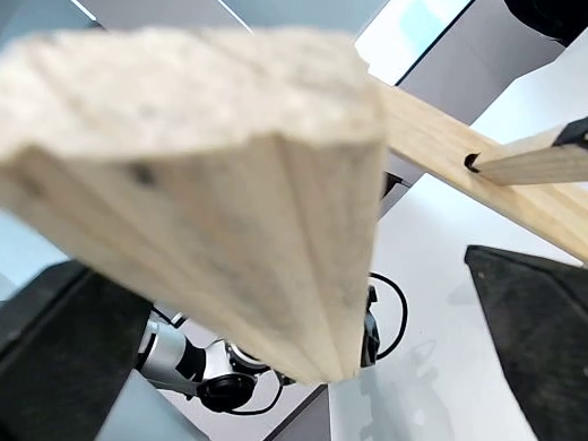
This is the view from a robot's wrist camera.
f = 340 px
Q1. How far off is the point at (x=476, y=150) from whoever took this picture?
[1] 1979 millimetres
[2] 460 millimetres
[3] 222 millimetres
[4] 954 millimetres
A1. 3

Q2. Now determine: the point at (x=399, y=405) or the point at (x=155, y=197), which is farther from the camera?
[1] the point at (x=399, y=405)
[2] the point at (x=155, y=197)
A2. 1

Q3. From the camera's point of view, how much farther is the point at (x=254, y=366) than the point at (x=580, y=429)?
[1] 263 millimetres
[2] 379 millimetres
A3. 2

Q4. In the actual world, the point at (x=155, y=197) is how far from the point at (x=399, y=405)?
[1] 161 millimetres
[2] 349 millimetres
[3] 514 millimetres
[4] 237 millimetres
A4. 2

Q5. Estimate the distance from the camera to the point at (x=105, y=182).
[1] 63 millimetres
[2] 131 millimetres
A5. 1

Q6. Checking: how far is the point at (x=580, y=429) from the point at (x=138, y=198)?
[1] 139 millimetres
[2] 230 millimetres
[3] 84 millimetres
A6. 3

